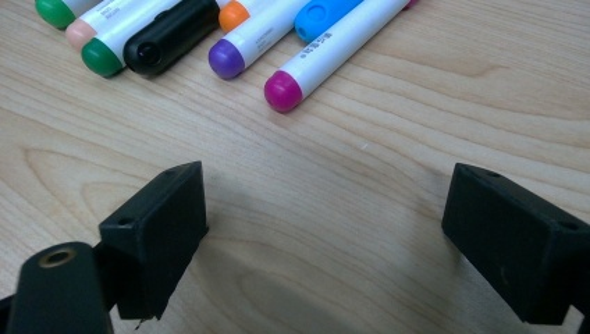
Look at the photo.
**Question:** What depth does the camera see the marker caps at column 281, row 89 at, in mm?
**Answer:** around 114mm

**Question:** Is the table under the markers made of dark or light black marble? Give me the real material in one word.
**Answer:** Wood.

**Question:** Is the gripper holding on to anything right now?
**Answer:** No, its black jaws are open with nothing between them.

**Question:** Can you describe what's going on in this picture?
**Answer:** A pair of black gripper jaws is spread open above a pale surface with a visible grain. Near the top, a group of markers lies side by side, most with white barrels and colorful ends such as green, purple, orange and magenta, along with a black item and a blue one.

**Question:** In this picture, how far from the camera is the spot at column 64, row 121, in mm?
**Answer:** around 123mm

